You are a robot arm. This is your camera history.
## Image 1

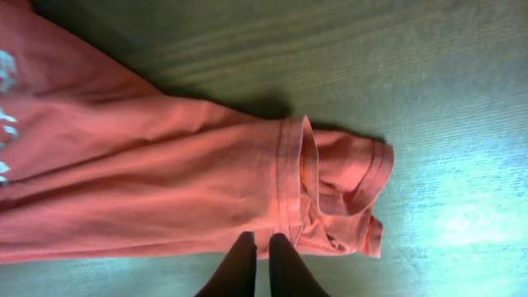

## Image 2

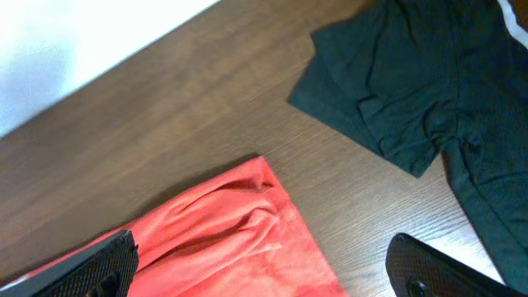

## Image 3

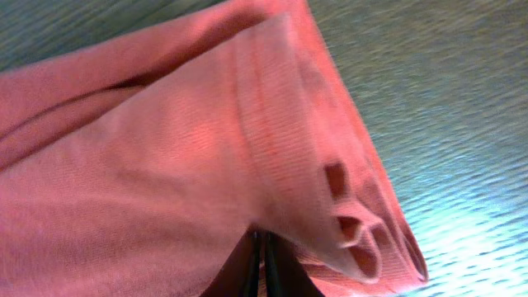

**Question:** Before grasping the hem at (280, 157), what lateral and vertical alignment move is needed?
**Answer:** Right 0.6 cm, up 3.3 cm

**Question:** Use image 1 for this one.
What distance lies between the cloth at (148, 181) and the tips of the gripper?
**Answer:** 16.5 cm

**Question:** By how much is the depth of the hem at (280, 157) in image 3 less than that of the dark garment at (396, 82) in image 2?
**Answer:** 26.2 cm

